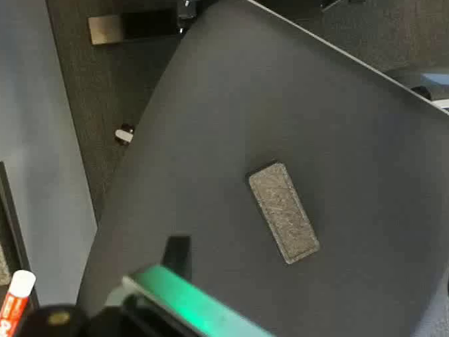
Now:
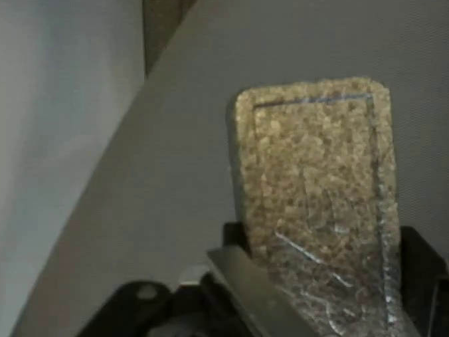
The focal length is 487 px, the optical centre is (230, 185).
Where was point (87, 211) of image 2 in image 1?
[119, 221]
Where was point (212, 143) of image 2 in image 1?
[190, 171]
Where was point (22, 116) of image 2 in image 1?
[21, 159]
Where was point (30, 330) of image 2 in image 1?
[97, 297]
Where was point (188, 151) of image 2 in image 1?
[177, 177]
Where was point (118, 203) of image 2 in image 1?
[139, 213]
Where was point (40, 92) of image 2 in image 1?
[23, 136]
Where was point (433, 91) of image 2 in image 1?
[301, 126]
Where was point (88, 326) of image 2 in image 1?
on the gripper
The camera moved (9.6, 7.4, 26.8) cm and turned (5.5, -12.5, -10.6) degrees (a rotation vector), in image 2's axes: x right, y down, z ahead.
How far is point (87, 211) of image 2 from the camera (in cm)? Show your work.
Match in image 1: (119, 221)
Lens distortion: small
Corrected for the turn = (119, 221) rotated by (-5.5, 12.5, 10.6) degrees = (217, 256)
Shift in x = 217 − 87 = 130 px
Pixels from centre = 217 − 230 = -13 px
Depth = (focal length × move right − pixels from centre × move ahead) / shift = (487 × 9.6 − (-13) × 26.8) / 130 = (4675.2 − (-348.4)) / 130 = 5023.6 / 130 = 38.6 cm
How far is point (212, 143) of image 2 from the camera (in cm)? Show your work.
Match in image 1: (190, 171)
Lens distortion: small
Corrected for the turn = (190, 171) rotated by (-5.5, 12.5, 10.6) degrees = (295, 220)
Shift in x = 295 − 212 = 83 px
Pixels from centre = 295 − 230 = 65 px
Depth = (focal length × move right − pixels from centre × move ahead) / shift = (487 × 9.6 − 65 × 26.8) / 83 = (4675.2 − 1742) / 83 = 2933.2 / 83 = 35.3 cm
